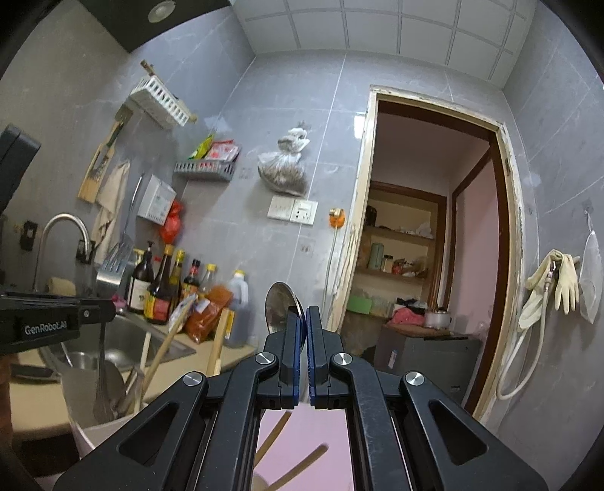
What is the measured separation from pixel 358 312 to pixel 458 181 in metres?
1.47

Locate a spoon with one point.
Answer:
[279, 306]

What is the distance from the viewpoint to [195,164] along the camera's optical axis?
0.83 meters

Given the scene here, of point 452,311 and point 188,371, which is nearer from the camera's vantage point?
point 188,371

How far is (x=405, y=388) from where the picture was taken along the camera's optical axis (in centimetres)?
6.1

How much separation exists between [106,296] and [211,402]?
0.496 ft

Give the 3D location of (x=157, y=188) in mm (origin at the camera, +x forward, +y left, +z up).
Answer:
(723, 528, 236)

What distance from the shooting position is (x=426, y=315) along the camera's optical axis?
1332 millimetres

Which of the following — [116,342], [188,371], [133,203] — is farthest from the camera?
[133,203]

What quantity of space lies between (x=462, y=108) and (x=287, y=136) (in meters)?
0.90

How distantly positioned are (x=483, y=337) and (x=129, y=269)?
5.505ft

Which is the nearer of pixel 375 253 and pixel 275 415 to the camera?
pixel 275 415

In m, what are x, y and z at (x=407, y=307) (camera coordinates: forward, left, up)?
(1.732, -0.893, -0.454)

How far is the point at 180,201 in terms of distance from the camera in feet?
3.10

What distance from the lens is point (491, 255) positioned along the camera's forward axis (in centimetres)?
103.1

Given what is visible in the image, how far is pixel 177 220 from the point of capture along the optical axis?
33.71 inches

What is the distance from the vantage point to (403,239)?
2038 mm

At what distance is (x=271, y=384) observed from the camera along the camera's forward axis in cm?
7.1
